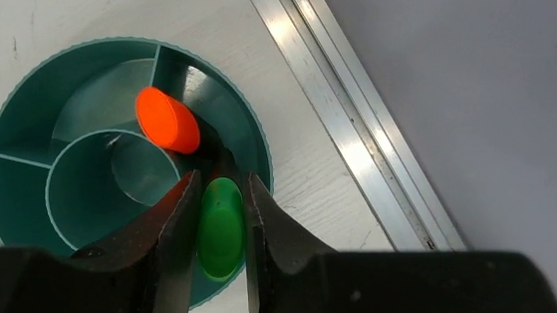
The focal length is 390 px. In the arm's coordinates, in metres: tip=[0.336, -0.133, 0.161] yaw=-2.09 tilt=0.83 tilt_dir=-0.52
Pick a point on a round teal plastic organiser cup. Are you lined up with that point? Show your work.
Round teal plastic organiser cup: at (73, 168)
Spot straight below the gripper: (221, 182)
Offset right in the image ≈ -0.075 m
Offset up in the image ≈ -0.001 m
Image right, in the arm's axes = (cos(yaw), sin(yaw)) = (cos(-2.09), sin(-2.09)) = (-0.496, -0.868)
Image up, in the arm's axes = (-sin(yaw), cos(yaw)) = (0.868, -0.496)
Move = offset right · image right + offset up · image up = -0.075 · (-0.496, -0.868) + (-0.001) · (0.868, -0.496) = (0.036, 0.066) m
Target = tip + move = (0.336, -0.133) + (0.036, 0.066) = (0.372, -0.067) m
Length of the move = √(0.036² + 0.066²) = 0.075 m
Lined up (within 0.02 m)? 0.075 ≥ 0.02, so no
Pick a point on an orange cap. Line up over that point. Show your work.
Orange cap: at (165, 119)
Spot straight below the gripper: (221, 182)
Offset right in the image ≈ -0.025 m
Offset up in the image ≈ 0.024 m
Image right, in the arm's axes = (cos(yaw), sin(yaw)) = (cos(-2.09), sin(-2.09)) = (-0.496, -0.868)
Image up, in the arm's axes = (-sin(yaw), cos(yaw)) = (0.868, -0.496)
Move = offset right · image right + offset up · image up = -0.025 · (-0.496, -0.868) + 0.024 · (0.868, -0.496) = (0.033, 0.010) m
Target = tip + move = (0.336, -0.133) + (0.033, 0.010) = (0.369, -0.123) m
Length of the move = √(0.033² + 0.010²) = 0.034 m
Lined up to begin with (within 0.02 m)? 0.034 ≥ 0.02, so no
